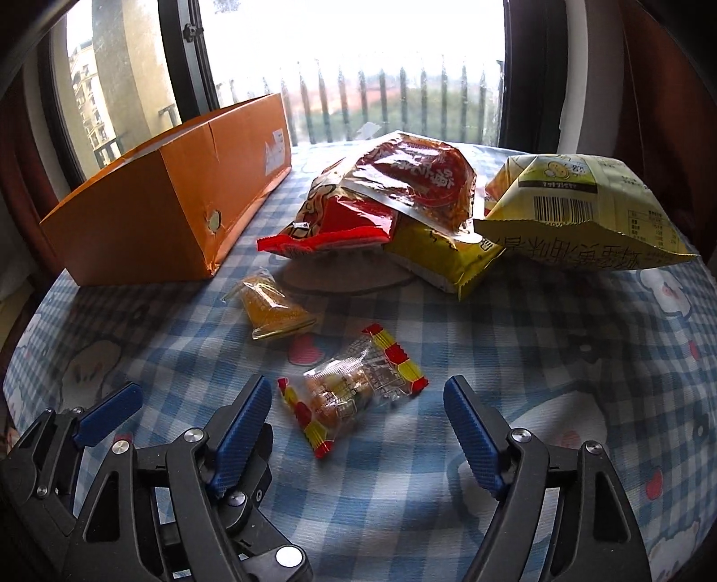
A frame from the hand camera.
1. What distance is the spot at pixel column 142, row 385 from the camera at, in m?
0.132 metres
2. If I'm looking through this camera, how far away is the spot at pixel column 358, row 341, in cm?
13.9 centimetres
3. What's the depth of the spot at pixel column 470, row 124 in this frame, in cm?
48.3 centimetres
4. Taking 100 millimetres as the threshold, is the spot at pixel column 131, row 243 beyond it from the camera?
yep
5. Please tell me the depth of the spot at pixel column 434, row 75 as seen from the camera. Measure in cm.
41.2 centimetres
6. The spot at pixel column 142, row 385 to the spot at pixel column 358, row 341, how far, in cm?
14.2 centimetres
